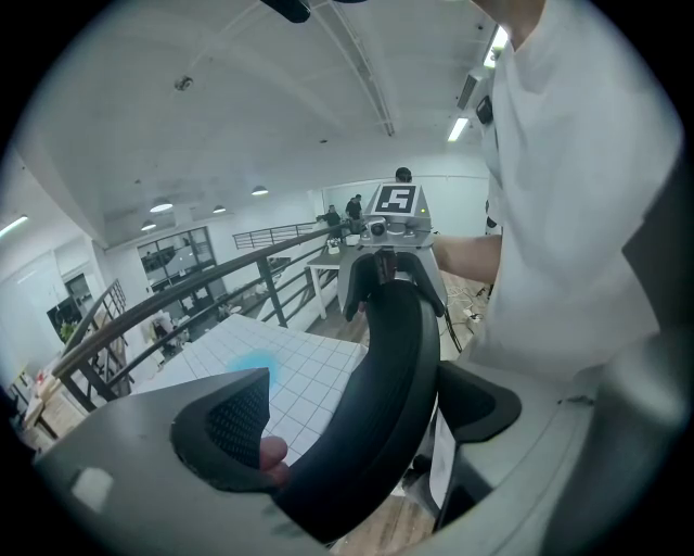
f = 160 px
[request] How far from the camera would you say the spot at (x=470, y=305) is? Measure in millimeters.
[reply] 1905mm.
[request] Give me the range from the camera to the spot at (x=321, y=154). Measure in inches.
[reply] 179.9in.
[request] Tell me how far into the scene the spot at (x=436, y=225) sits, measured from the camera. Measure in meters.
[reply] 4.452m.
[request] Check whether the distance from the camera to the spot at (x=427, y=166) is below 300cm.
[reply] No.
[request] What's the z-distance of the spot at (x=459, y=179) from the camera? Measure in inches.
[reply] 147.4in.
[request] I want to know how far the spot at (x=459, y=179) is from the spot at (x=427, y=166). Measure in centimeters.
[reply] 97.5cm.
